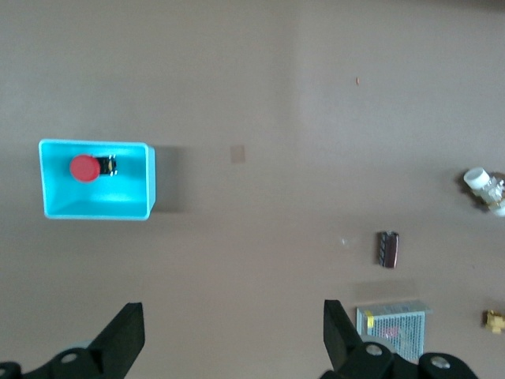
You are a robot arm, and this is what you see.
* **the red button width, estimated:** 0.038 m.
